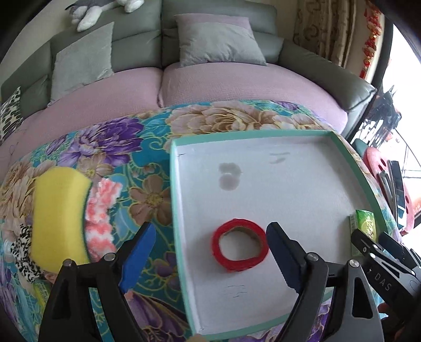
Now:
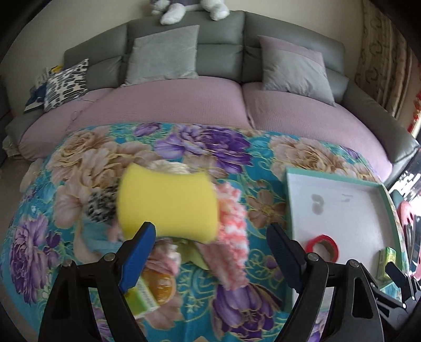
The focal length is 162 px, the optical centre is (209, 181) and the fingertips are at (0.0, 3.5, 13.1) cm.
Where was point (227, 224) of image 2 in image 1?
[88, 231]
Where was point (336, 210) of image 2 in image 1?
[261, 178]
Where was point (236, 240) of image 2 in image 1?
[98, 247]
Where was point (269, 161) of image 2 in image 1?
[163, 138]
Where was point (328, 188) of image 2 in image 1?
[246, 150]
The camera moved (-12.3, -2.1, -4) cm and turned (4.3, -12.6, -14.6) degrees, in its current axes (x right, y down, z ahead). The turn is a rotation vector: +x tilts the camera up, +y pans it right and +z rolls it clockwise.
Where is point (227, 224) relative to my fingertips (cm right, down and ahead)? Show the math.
Same point in image 1: (88, 231)
Lens distortion: too large to triangulate
Depth ≈ 17.7 cm
Right of the camera ≈ 2.0 cm
Down from the camera ≈ 4.9 cm
Offset = (right, down, depth) - fingertips = (2.0, 4.9, 17.7) - (0.0, 3.5, 13.1) = (2.0, 1.4, 4.6) cm
Between the fingers? no
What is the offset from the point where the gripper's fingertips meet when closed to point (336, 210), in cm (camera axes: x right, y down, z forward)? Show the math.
Same point in image 1: (261, 178)
Lens distortion: too large to triangulate
Depth ≈ 22.7 cm
Right of the camera ≈ 23.2 cm
Down from the camera ≈ 5.4 cm
Offset = (right, down, depth) - fingertips = (23.2, 5.4, 22.7) - (0.0, 3.5, 13.1) = (23.2, 1.9, 9.6) cm
Between the fingers? no
